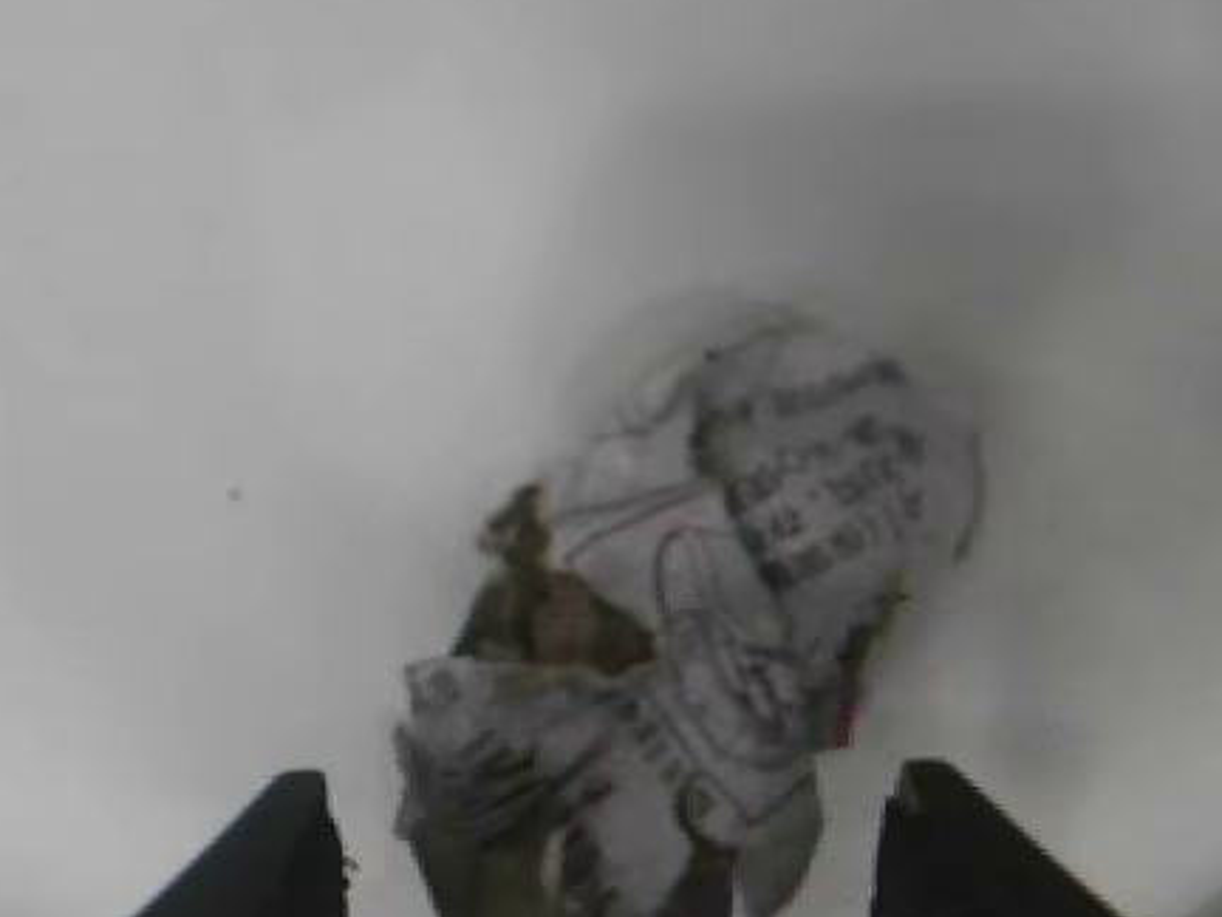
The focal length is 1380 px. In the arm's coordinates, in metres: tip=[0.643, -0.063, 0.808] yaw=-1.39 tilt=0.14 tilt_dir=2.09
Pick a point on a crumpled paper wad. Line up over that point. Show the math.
Crumpled paper wad: pixel (668, 697)
Where the gripper would land: (602, 806)
Error right in the picture ≈ 0.006 m
Error up in the picture ≈ 0.014 m
Picture right, in the arm's axes = (cos(yaw), sin(yaw)) = (cos(-1.39), sin(-1.39)) = (0.180, -0.984)
Picture up, in the arm's axes = (-sin(yaw), cos(yaw)) = (0.984, 0.180)
Move = error right × picture right + error up × picture up = 0.006 × (0.180, -0.984) + 0.014 × (0.984, 0.180) = (0.015, -0.003) m
Target = tip + move = (0.643, -0.063) + (0.015, -0.003) = (0.658, -0.066) m
Distance to move = √(0.015² + (-0.003)²) = 0.015 m
Lined up to begin with (within 0.02 m)? 0.015 < 0.02, so yes
